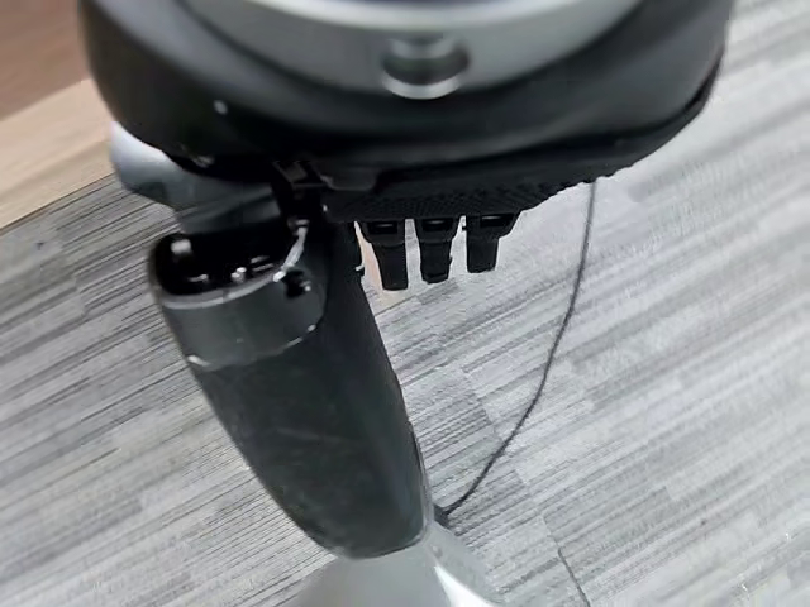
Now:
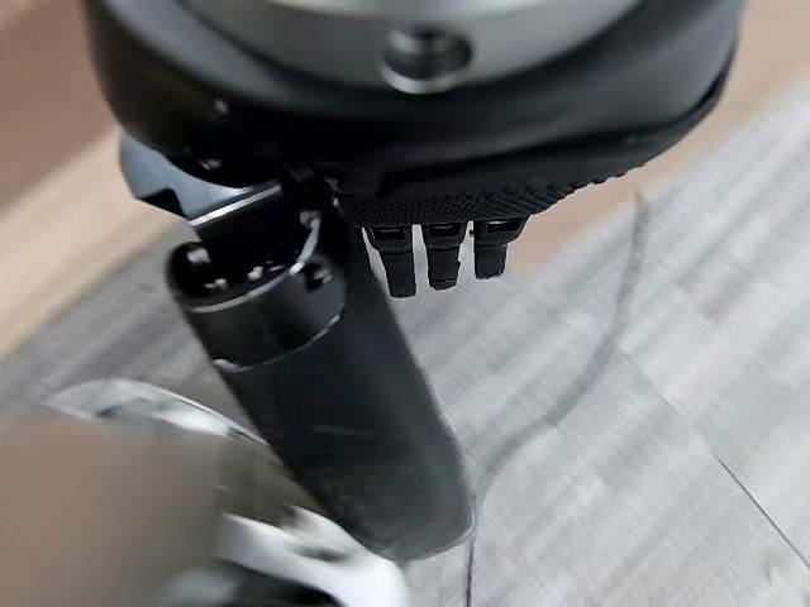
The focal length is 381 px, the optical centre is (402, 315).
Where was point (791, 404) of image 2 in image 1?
[671, 520]
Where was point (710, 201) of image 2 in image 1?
[637, 277]
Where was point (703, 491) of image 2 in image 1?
[536, 584]
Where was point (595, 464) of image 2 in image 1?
hidden
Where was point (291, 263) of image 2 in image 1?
moved
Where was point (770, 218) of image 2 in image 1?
[706, 310]
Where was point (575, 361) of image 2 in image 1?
[435, 410]
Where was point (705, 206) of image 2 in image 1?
[630, 282]
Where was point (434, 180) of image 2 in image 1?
on the gripper
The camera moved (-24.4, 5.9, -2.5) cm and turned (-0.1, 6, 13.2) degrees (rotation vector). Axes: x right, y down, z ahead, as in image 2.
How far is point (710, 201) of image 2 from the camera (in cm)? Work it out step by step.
In image 1: (637, 277)
Lens distortion: small
With the camera's turn undone = (637, 277) rotated by (0.1, -6, -13.2) degrees = (572, 233)
Parallax in x = 572 - 710 = -138 px
Pixels from centre = 572 - 402 = 170 px
Depth = (focal length × move right - pixels from centre × move ahead) / parallax = (381 × (-24.4) - 170 × (-2.5)) / (-138) = (-9296.4 - (-425)) / (-138) = -8871.4 / (-138) = 64.3 cm
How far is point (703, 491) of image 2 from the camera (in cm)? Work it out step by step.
In image 1: (536, 584)
Lens distortion: small
With the camera's turn undone = (536, 584) rotated by (0.1, -6, -13.2) degrees = (548, 541)
Parallax in x = 548 - 703 = -155 px
Pixels from centre = 548 - 402 = 146 px
Depth = (focal length × move right - pixels from centre × move ahead) / parallax = (381 × (-24.4) - 146 × (-2.5)) / (-155) = (-9296.4 - (-365)) / (-155) = -8931.4 / (-155) = 57.6 cm
